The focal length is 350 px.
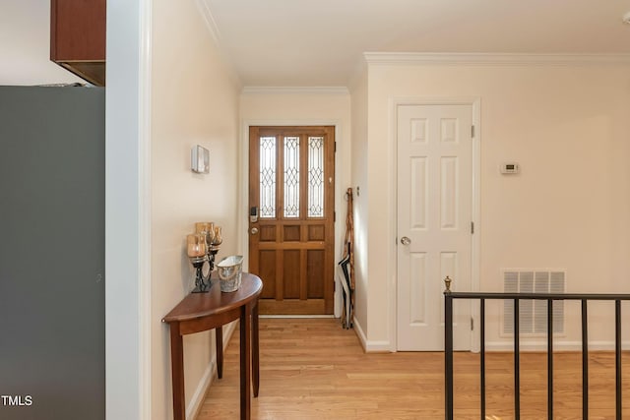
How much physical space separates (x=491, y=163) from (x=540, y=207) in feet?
1.91

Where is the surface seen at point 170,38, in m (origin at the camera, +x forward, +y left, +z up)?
(1.68, 0.70, 0.83)

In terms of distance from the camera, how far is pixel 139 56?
1.35 m

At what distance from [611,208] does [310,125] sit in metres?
2.94

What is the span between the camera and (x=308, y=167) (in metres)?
3.95

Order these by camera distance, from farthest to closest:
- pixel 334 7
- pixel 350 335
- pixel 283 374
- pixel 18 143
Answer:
pixel 350 335, pixel 283 374, pixel 334 7, pixel 18 143

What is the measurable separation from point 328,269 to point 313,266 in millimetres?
173

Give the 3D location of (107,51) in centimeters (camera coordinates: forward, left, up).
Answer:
(135, 81, 62)

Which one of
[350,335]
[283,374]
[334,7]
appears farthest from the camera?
[350,335]

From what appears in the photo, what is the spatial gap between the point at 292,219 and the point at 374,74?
5.82ft

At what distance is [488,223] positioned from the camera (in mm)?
3010

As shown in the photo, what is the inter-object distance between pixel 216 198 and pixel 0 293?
1427 millimetres

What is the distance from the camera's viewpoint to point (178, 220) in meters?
1.77

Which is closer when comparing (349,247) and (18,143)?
(18,143)

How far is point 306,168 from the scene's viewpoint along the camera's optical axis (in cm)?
394

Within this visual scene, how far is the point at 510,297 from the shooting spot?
5.72 ft

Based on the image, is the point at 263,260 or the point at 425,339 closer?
the point at 425,339

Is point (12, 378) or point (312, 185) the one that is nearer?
point (12, 378)

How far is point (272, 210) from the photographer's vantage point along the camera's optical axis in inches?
155

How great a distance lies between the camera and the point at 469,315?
301cm

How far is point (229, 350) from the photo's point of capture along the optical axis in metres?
3.04

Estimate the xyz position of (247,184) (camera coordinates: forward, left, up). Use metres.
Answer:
(3.89, 0.76, 0.29)

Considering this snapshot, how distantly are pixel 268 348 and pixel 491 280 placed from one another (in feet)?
6.76
